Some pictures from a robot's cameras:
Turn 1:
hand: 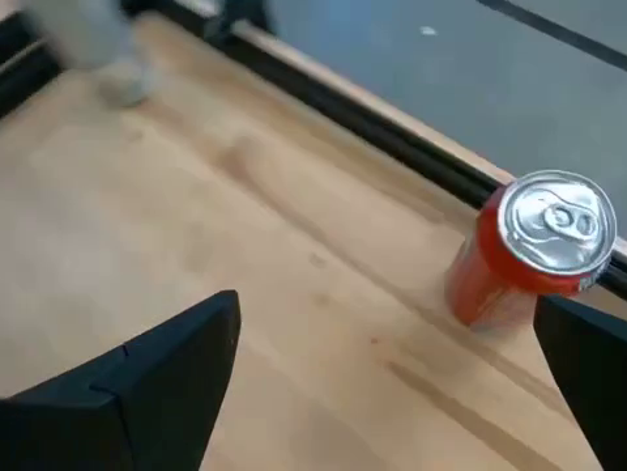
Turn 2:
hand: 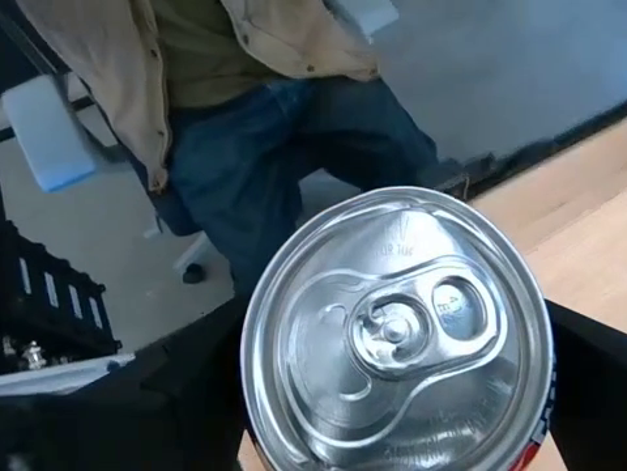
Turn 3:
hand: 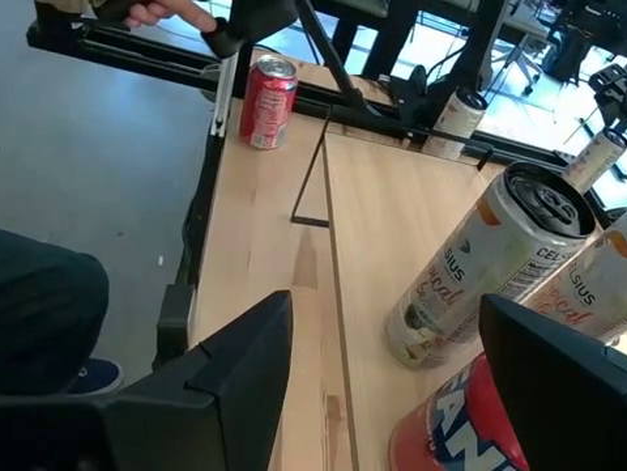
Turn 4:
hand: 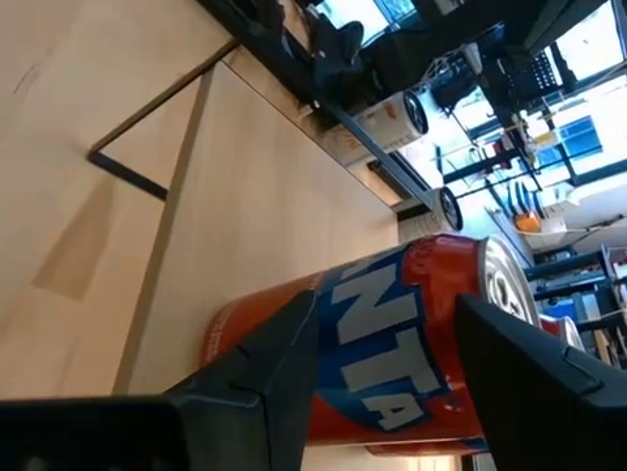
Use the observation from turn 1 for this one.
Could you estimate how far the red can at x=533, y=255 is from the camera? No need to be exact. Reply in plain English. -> Depth: 7 inches.
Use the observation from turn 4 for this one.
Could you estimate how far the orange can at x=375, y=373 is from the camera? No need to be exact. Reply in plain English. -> Roughly 5 inches from the viewpoint.
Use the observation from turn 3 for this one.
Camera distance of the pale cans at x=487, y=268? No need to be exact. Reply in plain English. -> That's 9 inches.
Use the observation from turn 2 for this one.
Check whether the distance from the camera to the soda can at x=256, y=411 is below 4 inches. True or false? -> True
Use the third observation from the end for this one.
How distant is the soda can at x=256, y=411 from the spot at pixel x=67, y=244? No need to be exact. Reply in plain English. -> approx 66 inches
